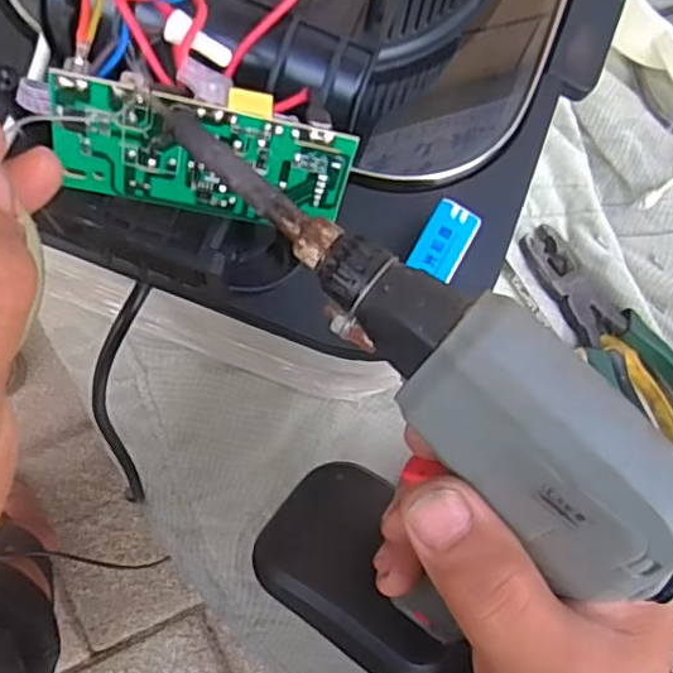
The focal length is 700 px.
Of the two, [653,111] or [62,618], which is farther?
[62,618]

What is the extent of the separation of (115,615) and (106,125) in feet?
2.396

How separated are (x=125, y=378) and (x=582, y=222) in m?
0.329

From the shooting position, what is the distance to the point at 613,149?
514 mm

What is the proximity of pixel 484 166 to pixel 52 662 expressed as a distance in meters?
0.653

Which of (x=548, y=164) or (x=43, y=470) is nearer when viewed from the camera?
(x=548, y=164)

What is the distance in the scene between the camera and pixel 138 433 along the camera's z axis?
43.1cm

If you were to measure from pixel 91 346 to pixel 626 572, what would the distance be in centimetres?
35.8

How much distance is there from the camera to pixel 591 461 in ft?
0.540

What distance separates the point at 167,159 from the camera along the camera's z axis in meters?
0.226

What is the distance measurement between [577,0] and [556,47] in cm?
2.9

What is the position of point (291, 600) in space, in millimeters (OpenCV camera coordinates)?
(-18, 109, 281)

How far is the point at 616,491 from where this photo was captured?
164mm

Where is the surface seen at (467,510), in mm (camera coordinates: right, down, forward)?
(37, 49, 190)

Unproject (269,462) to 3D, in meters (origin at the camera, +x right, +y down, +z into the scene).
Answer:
(-0.038, 0.075, 0.408)

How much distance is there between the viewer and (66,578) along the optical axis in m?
0.814

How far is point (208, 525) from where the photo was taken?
0.411 metres

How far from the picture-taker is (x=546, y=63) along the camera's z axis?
334mm

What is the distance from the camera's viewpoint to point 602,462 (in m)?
0.163

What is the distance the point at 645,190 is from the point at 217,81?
15.38 inches
